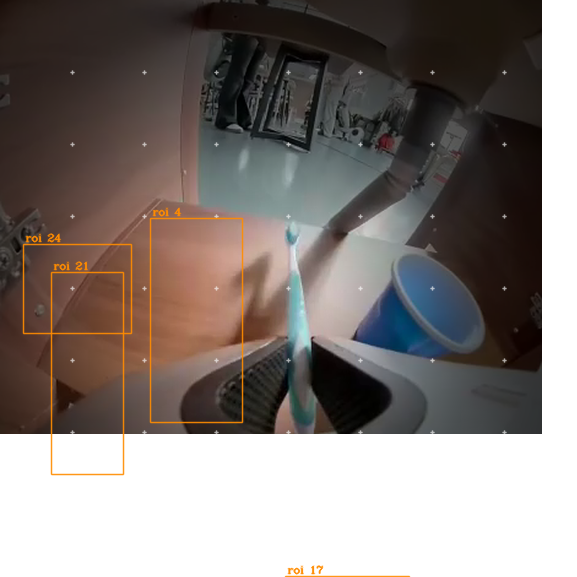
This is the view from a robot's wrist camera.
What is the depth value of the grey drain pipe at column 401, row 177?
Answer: 6.1 inches
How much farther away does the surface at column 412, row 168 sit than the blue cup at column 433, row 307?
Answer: 2.0 inches
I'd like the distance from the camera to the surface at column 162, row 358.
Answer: 3.7 inches
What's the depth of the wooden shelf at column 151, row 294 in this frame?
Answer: 5.2 inches
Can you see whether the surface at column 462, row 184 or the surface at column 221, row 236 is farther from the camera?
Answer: the surface at column 462, row 184
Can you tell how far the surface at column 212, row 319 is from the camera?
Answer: 4.9 inches
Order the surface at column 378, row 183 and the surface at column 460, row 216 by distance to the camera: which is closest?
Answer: the surface at column 378, row 183
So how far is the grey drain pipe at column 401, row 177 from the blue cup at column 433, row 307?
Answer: 4.8 inches
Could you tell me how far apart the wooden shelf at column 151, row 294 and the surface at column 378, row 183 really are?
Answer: 9.4 inches
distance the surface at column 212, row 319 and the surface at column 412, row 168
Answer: 8.5 inches
